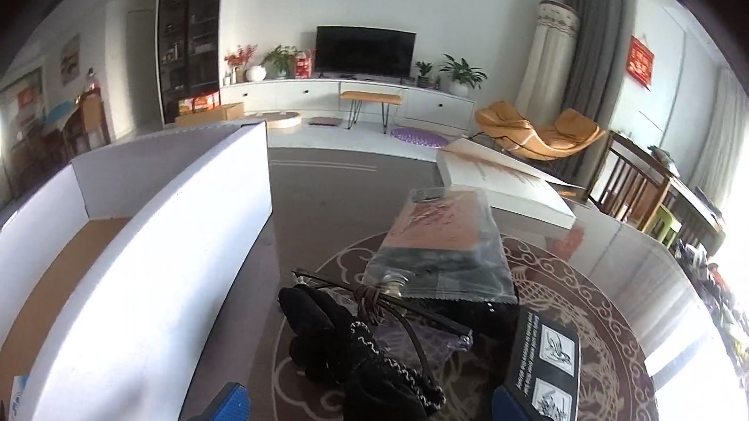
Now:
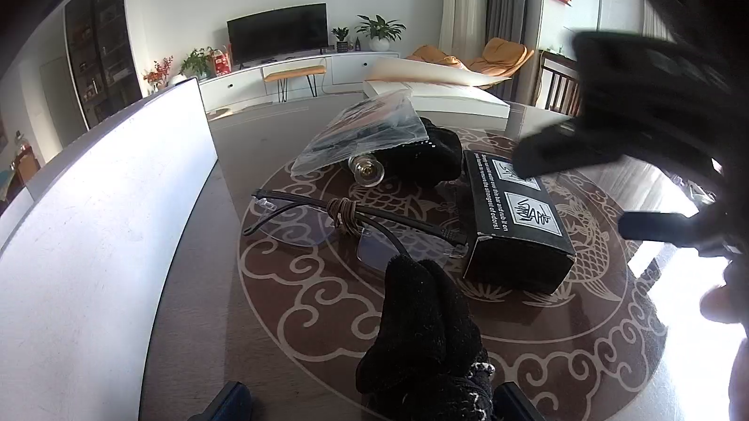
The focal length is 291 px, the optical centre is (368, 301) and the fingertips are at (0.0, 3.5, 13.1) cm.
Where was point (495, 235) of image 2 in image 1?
out of view
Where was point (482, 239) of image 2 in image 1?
out of view
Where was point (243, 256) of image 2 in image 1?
[278, 370]
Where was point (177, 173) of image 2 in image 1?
[225, 241]
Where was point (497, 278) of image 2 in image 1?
out of view
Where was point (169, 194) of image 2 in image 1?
[214, 266]
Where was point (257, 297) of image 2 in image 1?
out of view
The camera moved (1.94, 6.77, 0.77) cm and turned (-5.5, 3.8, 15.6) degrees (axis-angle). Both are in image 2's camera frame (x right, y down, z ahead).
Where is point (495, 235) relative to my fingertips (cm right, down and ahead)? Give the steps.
Same point in image 1: out of view, so can't triangulate
Depth by eye ≈ 12.0 cm
Right of the camera ≈ 5.8 cm
Down from the camera ≈ -3.0 cm
Offset = (right, down, depth) − fingertips = (5.8, -3.0, 12.0) − (0.0, 3.5, 13.1) = (5.8, -6.5, -1.1) cm
Would closing now pinch that exact spot? no
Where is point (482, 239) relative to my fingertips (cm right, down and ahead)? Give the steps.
Same point in image 1: out of view, so can't triangulate
Depth by eye ≈ 12.2 cm
Right of the camera ≈ 5.1 cm
Down from the camera ≈ -2.8 cm
Offset = (right, down, depth) − fingertips = (5.1, -2.8, 12.2) − (0.0, 3.5, 13.1) = (5.1, -6.3, -0.9) cm
Would closing now pinch that exact spot? no
